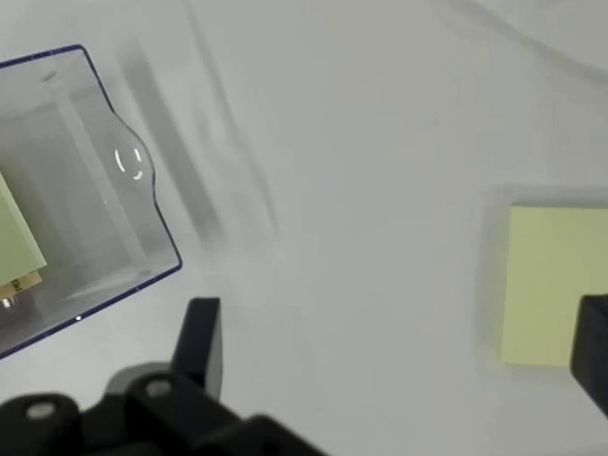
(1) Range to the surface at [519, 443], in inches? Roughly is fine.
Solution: 13 inches
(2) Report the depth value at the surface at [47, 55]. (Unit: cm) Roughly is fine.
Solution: 32 centimeters
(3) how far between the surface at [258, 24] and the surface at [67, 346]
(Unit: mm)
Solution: 199 millimeters
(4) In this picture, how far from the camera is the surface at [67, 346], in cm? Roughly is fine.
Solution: 36 centimeters
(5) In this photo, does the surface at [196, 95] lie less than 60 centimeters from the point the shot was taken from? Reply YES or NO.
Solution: YES
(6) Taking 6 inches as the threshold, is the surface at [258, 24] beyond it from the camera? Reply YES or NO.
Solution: YES
